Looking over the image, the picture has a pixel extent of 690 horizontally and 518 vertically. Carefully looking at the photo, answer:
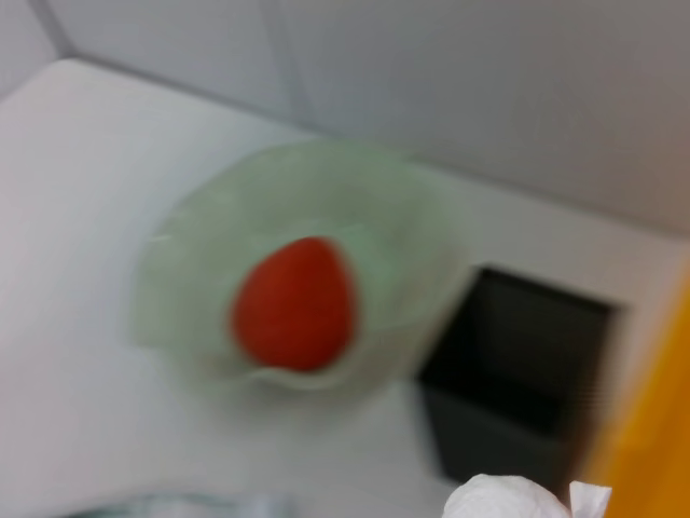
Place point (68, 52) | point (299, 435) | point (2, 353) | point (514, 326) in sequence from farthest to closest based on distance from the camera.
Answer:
point (68, 52) > point (2, 353) > point (299, 435) > point (514, 326)

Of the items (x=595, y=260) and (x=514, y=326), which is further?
(x=595, y=260)

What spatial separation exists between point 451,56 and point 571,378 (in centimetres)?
22.7

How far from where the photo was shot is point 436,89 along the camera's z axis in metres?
0.475

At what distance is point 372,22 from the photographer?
0.463 meters

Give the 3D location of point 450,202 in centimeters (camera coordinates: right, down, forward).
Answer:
(7.6, -4.5, 50.6)

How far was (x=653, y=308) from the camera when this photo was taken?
0.410 metres

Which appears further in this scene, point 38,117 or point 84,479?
point 38,117

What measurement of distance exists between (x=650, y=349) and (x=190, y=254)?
0.317m

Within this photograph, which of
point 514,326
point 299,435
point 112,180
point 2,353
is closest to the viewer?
point 514,326

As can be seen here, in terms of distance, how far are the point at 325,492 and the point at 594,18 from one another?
0.308 meters

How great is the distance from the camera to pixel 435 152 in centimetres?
53.0

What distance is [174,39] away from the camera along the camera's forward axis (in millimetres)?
639

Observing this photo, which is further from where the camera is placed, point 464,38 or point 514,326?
point 464,38

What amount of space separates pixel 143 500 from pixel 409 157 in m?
0.329

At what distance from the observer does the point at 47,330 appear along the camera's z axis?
519 mm

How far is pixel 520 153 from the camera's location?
0.474 metres

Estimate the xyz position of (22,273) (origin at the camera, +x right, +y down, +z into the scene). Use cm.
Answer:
(-28.5, 1.1, 56.9)

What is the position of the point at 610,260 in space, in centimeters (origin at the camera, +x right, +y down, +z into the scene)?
(17.2, 0.0, 43.9)

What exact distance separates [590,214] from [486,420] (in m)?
0.240

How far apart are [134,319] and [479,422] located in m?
0.254

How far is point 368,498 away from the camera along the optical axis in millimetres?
375

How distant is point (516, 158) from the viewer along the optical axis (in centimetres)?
47.9
